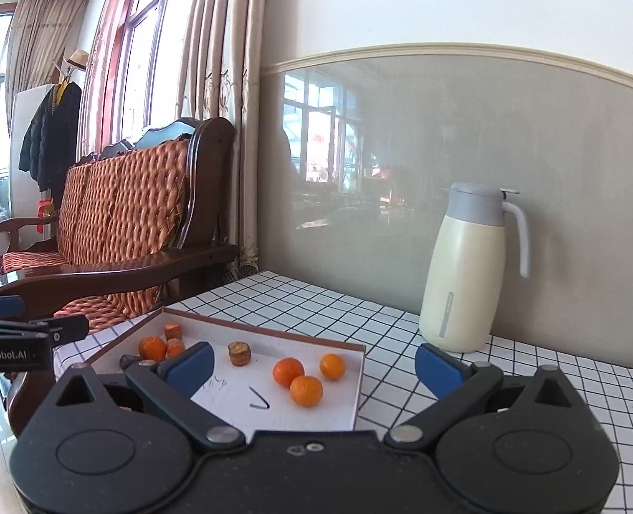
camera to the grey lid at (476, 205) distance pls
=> 16.7 in
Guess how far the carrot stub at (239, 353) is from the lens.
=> 16.2 in
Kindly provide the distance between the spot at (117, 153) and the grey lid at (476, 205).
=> 51.4 in
